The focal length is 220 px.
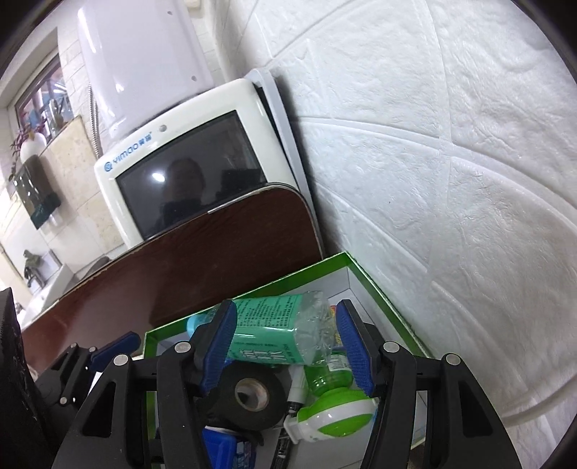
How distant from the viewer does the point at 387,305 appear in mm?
175

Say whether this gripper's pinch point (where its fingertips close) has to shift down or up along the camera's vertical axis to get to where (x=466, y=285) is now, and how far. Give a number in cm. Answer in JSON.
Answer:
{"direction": "up", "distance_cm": 1.7}

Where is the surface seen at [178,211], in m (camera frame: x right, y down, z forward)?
(-0.119, -0.038, 0.220)

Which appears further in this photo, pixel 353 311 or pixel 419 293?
pixel 419 293

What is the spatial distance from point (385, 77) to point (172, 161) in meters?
0.21

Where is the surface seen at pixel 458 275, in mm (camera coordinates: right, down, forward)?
(85, 14, 86)

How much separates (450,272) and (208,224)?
0.621ft

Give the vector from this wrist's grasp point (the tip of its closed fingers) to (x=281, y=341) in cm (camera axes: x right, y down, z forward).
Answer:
(-0.6, 3.5, 2.9)

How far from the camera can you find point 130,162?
0.610 ft

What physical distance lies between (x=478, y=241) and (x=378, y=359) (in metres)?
0.06

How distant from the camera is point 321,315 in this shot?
17.0cm

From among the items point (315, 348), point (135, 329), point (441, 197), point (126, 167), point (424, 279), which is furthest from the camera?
point (135, 329)

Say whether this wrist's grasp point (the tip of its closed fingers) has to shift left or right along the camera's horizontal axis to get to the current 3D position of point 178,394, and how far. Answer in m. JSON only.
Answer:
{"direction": "left", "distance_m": 0.035}

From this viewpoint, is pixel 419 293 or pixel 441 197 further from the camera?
pixel 419 293

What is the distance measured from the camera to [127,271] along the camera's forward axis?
0.19m

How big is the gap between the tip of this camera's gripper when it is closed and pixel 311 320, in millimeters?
44

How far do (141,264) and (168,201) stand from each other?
0.239ft

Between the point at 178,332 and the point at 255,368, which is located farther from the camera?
the point at 178,332

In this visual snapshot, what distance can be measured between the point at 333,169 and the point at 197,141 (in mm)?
140

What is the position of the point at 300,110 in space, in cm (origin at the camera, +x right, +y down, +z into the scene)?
(1.2, -12.9, 18.3)

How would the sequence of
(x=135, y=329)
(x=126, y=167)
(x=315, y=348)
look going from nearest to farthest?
1. (x=315, y=348)
2. (x=126, y=167)
3. (x=135, y=329)

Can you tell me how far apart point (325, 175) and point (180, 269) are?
172mm

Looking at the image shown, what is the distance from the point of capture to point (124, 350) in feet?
0.46

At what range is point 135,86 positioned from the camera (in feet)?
0.54

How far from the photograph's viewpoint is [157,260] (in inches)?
7.69

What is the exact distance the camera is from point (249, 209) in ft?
0.65

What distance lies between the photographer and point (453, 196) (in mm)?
74
